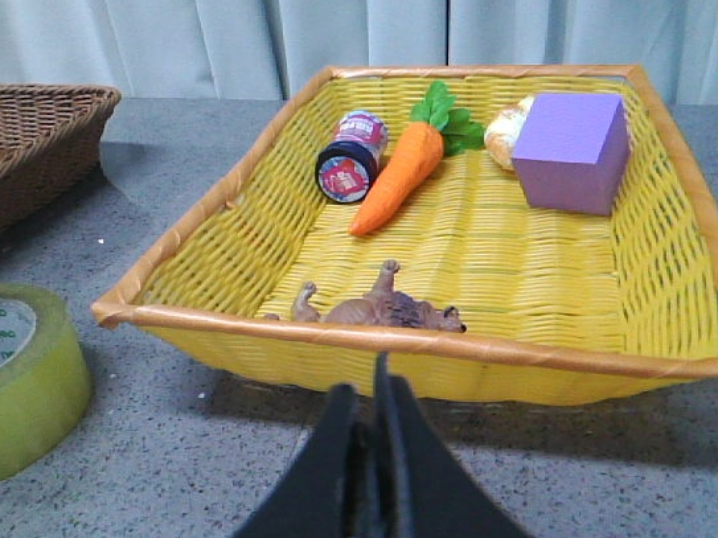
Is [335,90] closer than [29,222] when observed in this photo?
No

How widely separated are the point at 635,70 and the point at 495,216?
0.185m

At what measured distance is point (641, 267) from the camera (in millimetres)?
385

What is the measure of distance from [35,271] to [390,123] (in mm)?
320

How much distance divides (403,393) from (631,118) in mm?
464

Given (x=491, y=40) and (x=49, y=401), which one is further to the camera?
(x=491, y=40)

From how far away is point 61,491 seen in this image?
1.022 feet

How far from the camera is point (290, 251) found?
459 mm

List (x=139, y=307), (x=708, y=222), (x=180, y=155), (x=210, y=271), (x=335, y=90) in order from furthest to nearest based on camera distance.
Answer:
(x=180, y=155), (x=335, y=90), (x=210, y=271), (x=708, y=222), (x=139, y=307)

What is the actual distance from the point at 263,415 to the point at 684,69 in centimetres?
57.8

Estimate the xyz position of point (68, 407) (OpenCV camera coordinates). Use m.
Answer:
(-0.150, 0.071, 0.340)

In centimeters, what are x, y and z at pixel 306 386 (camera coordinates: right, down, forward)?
(-2.7, 6.0, 33.5)

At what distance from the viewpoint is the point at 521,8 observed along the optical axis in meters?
0.661

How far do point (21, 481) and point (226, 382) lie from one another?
0.352 ft

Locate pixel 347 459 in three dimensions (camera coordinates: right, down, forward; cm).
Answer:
(-0.2, 2.5, 8.7)

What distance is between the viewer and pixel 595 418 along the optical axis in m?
0.327

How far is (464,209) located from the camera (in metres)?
0.499

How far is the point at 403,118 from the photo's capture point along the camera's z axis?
59.2 cm

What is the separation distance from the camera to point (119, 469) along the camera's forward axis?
1.049 feet

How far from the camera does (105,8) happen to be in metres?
0.763

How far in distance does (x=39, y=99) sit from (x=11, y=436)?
1.420 ft

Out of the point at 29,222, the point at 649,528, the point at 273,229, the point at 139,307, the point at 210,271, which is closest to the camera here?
the point at 649,528
